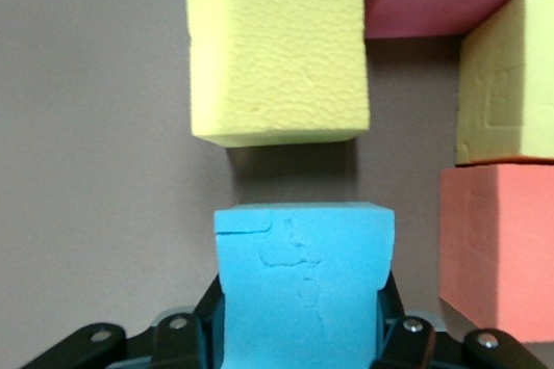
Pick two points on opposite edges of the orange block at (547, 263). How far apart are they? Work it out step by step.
Real size ≈ 6.2 cm
Endpoints: (547, 165), (547, 341)
Apparent size = 341 - 165 = 176 px
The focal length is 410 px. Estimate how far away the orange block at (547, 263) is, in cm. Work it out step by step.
Distance from the camera = focal length × real size / apparent size = 410 × 6.2 / 176 = 14.4 cm
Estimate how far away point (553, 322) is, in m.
0.141
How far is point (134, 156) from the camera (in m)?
0.189
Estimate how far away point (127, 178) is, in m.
0.188
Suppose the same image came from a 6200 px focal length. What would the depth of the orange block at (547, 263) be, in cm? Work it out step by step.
Distance from the camera = focal length × real size / apparent size = 6200 × 6.2 / 176 = 218.4 cm
